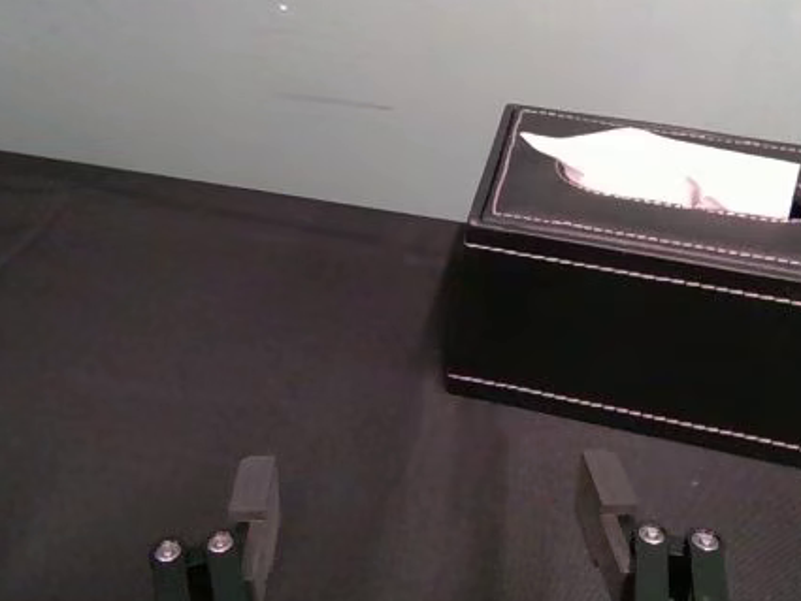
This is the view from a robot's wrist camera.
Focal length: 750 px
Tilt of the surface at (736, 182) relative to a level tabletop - 64°
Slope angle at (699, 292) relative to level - 87°
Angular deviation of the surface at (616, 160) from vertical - 73°
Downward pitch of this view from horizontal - 39°
